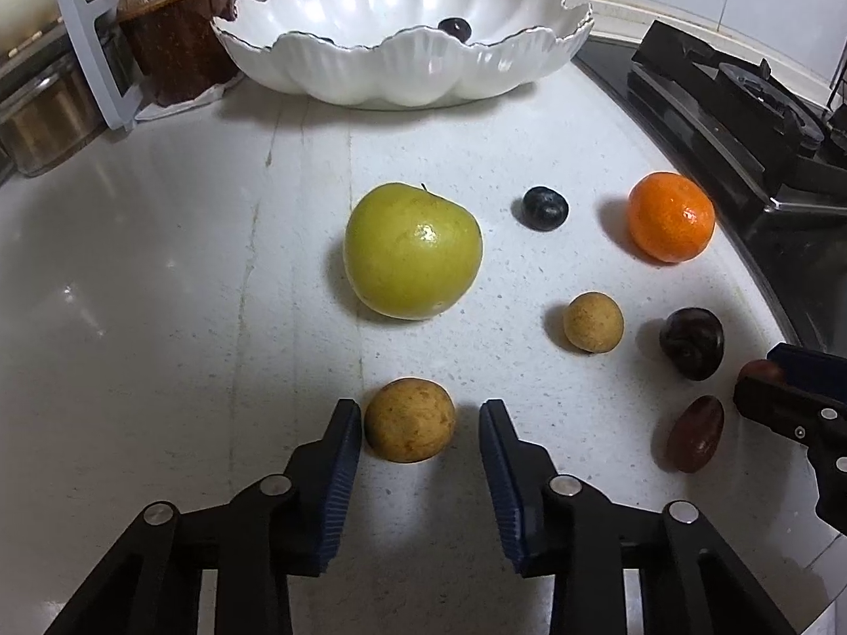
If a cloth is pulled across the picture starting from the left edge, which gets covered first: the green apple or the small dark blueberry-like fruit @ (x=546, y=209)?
the green apple
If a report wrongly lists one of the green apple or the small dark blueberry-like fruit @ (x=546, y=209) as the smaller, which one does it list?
the green apple
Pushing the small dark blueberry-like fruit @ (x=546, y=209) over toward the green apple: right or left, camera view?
left
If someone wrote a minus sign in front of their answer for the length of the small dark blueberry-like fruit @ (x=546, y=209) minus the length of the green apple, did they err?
no
